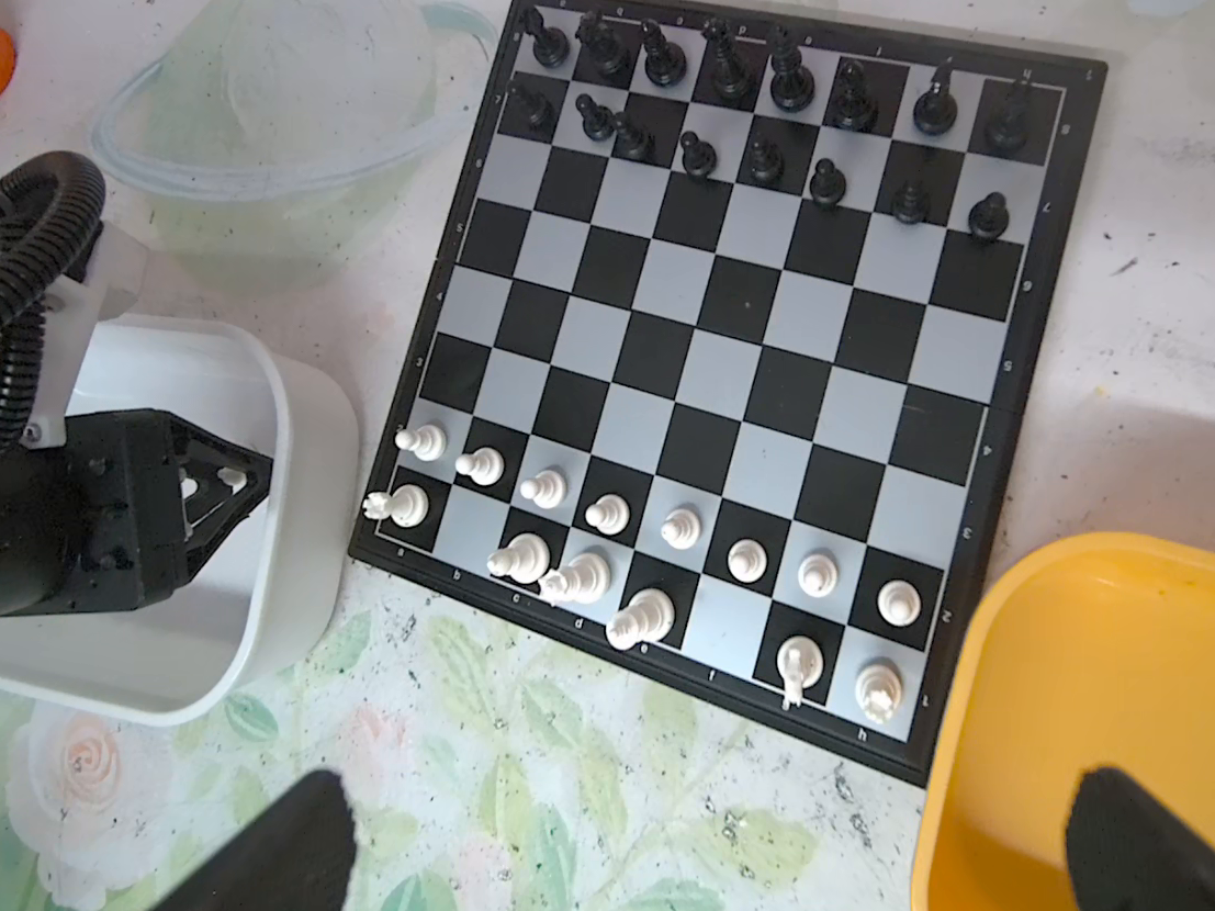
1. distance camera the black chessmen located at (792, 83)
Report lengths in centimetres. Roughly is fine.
Measured from the camera, the black chessmen located at (792, 83) is 32 cm away.
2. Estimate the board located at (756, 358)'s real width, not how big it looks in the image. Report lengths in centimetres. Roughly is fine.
Width-wise, the board located at (756, 358) comes in at 28 cm.
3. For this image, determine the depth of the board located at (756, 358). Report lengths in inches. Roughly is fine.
The board located at (756, 358) lies at roughly 13 in from the camera.
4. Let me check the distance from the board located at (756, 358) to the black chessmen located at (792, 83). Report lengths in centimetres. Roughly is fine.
The direct distance between the board located at (756, 358) and the black chessmen located at (792, 83) works out to 11 cm.
